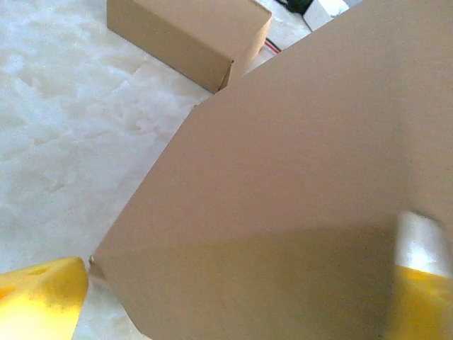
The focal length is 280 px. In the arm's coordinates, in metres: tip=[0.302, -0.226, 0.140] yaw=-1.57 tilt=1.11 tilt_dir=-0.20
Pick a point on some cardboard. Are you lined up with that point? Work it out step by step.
Cardboard: pixel (209, 40)
Going straight down, the gripper lands at: (156, 321)
Offset right in the image ≈ 0.009 m
Offset up in the image ≈ 0.257 m
Image right, in the arm's axes = (cos(yaw), sin(yaw)) = (cos(-1.57), sin(-1.57)) = (0.001, -1.000)
Image up, in the arm's axes = (-sin(yaw), cos(yaw)) = (1.000, 0.001)
Move = offset right · image right + offset up · image up = 0.009 · (0.001, -1.000) + 0.257 · (1.000, 0.001) = (0.257, -0.009) m
New position = tip + move = (0.302, -0.226) + (0.257, -0.009) = (0.559, -0.235) m
Distance to move = √(0.257² + (-0.009)²) = 0.257 m
Lined up (within 0.02 m)? 0.257 ≥ 0.02, so no
